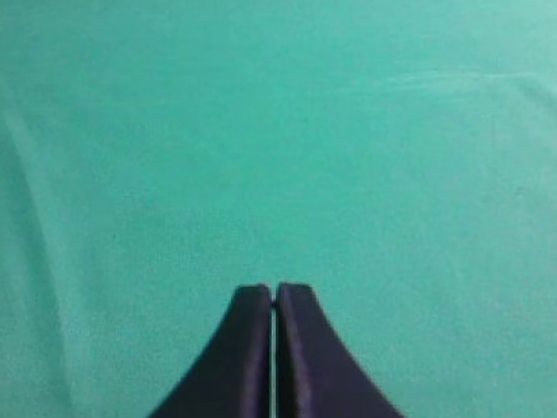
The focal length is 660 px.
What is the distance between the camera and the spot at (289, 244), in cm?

Roughly 30.6 cm.

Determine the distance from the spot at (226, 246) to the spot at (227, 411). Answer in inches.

Close to 9.0 in.

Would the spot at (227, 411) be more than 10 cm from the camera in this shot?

No

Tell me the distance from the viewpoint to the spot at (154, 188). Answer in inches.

The camera is 13.2 in from the spot at (154, 188).

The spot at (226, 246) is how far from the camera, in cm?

30.7 cm from the camera.

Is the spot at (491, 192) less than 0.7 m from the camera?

Yes

